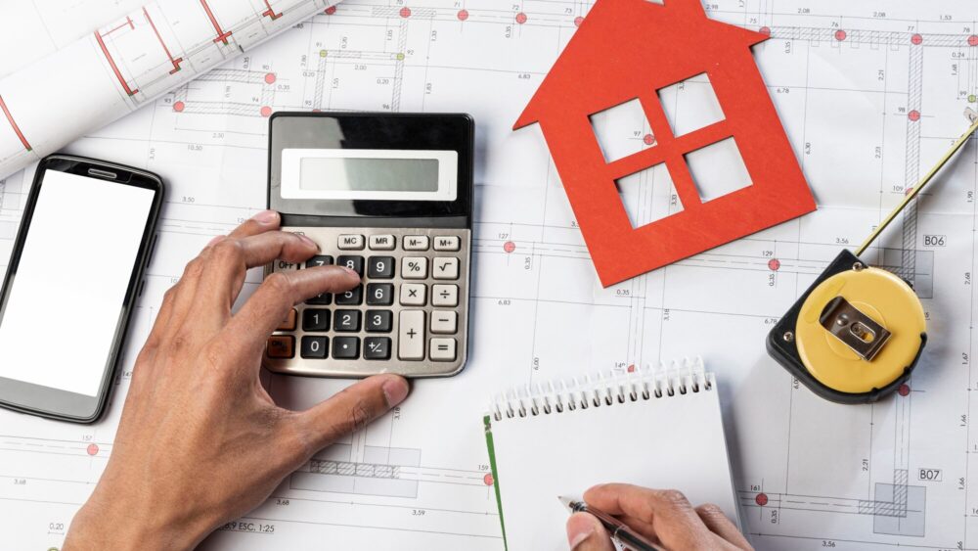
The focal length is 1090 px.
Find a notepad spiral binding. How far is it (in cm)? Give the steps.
Pixel: (605, 390)
Endpoints: (492, 407), (711, 374)
Apparent size = sqrt((711 - 492)^2 + (407 - 374)^2) = 221 px
True size: about 11.0 cm
Distance = focal length * true size / apparent size = 1090 * 11.0 / 221 = 54.3 cm
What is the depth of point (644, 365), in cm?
55.4
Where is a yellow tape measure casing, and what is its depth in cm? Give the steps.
Pixel: (875, 306)
Endpoints: (809, 372), (912, 290)
Apparent size = sqrt((912 - 809)^2 + (372 - 290)^2) = 132 px
True size: about 6.3 cm
Distance = focal length * true size / apparent size = 1090 * 6.3 / 132 = 52.0 cm
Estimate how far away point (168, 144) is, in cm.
58.8
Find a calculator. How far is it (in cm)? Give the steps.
Pixel: (379, 238)
Endpoints: (372, 114), (381, 371)
Apparent size = sqrt((381 - 372)^2 + (371 - 114)^2) = 257 px
True size: about 13.1 cm
Distance = focal length * true size / apparent size = 1090 * 13.1 / 257 = 55.6 cm
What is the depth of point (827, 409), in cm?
54.2
